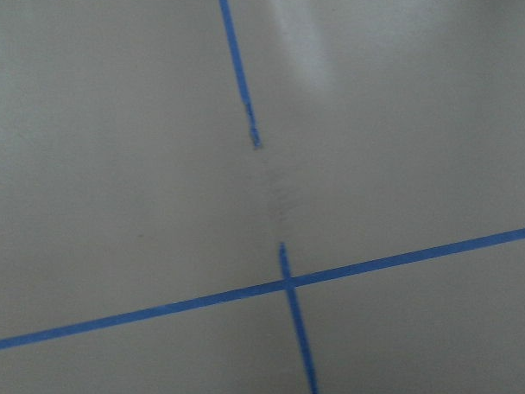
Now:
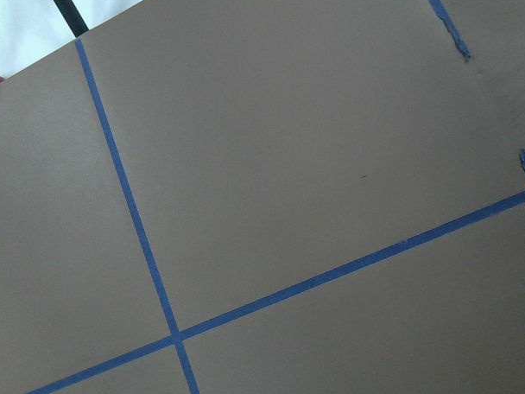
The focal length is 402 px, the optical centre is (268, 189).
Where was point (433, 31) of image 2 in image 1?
[235, 113]
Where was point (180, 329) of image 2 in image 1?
out of view
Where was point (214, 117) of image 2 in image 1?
out of view
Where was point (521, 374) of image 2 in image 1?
out of view
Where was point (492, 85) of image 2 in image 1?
[271, 177]
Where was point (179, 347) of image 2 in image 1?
out of view
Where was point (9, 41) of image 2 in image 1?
out of view
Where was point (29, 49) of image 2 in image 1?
out of view
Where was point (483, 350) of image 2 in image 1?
out of view
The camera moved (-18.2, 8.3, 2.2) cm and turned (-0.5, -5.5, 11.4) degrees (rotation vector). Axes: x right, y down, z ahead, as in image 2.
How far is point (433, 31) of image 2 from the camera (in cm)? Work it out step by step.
In image 1: (235, 113)
Lens distortion: small
Without the rotation = (235, 113) rotated by (0.5, 5.5, -11.4) degrees = (259, 114)
Disparity in x = 259 - 433 = -174 px
Pixels from centre = 259 - 268 = -9 px
Depth = (focal length × move right - pixels from centre × move ahead) / disparity = (402 × (-18.2) - (-9) × 2.2) / (-174) = (-7316.4 - (-19.8)) / (-174) = -7296.6 / (-174) = 41.9 cm
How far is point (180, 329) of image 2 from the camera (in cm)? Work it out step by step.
In image 1: out of view, so can't triangulate
Depth by eye ≈ 44.4 cm
